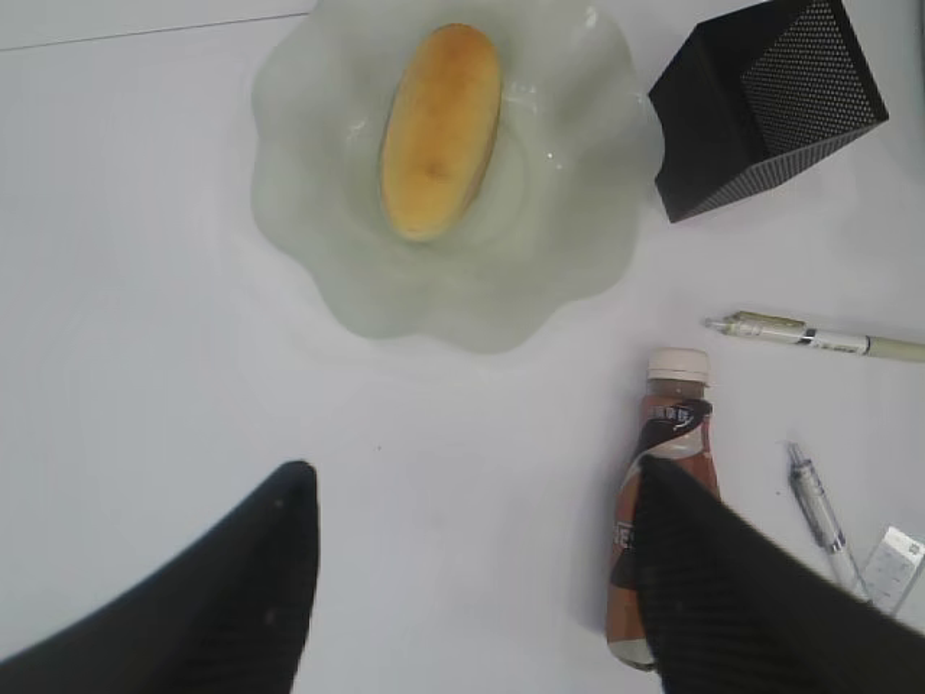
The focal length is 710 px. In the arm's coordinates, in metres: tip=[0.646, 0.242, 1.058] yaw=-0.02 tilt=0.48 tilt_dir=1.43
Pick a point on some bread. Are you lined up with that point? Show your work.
Bread: at (438, 143)
Where the gripper would land: (435, 434)
Gap right in the picture ≈ -0.002 m
Gap up in the picture ≈ 0.149 m
Picture right, in the arm's axes = (cos(yaw), sin(yaw)) = (cos(-0.02), sin(-0.02)) = (1.000, -0.020)
Picture up, in the arm's axes = (-sin(yaw), cos(yaw)) = (0.020, 1.000)
Move = gap right × picture right + gap up × picture up = -0.002 × (1.000, -0.020) + 0.149 × (0.020, 1.000) = (0.001, 0.149) m
New position = tip + move = (0.646, 0.242) + (0.001, 0.149) = (0.647, 0.391) m
Distance to move = √(0.001² + 0.149²) = 0.149 m
Lined up (within 0.02 m)? 0.149 ≥ 0.02, so no
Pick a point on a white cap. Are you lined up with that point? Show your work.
White cap: at (675, 365)
Where the gripper would land: (435, 434)
Gap right in the picture ≈ 0.127 m
Gap up in the picture ≈ 0.040 m
Picture right, in the arm's axes = (cos(yaw), sin(yaw)) = (cos(-0.02), sin(-0.02)) = (1.000, -0.020)
Picture up, in the arm's axes = (-sin(yaw), cos(yaw)) = (0.020, 1.000)
Move = gap right × picture right + gap up × picture up = 0.127 × (1.000, -0.020) + 0.040 × (0.020, 1.000) = (0.128, 0.037) m
New position = tip + move = (0.646, 0.242) + (0.128, 0.037) = (0.774, 0.279) m
Distance to move = √(0.128² + 0.037²) = 0.133 m
Lined up (within 0.02 m)? 0.133 ≥ 0.02, so no
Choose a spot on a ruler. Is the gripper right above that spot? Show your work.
Ruler: at (891, 571)
Where the gripper would land: (435, 434)
Gap right in the picture ≈ 0.265 m
Gap up in the picture ≈ -0.076 m
Picture right, in the arm's axes = (cos(yaw), sin(yaw)) = (cos(-0.02), sin(-0.02)) = (1.000, -0.020)
Picture up, in the arm's axes = (-sin(yaw), cos(yaw)) = (0.020, 1.000)
Move = gap right × picture right + gap up × picture up = 0.265 × (1.000, -0.020) + (-0.076) × (0.020, 1.000) = (0.263, -0.081) m
New position = tip + move = (0.646, 0.242) + (0.263, -0.081) = (0.909, 0.161) m
Distance to move = √(0.263² + (-0.081)²) = 0.275 m
Lined up (within 0.02 m)? 0.275 ≥ 0.02, so no
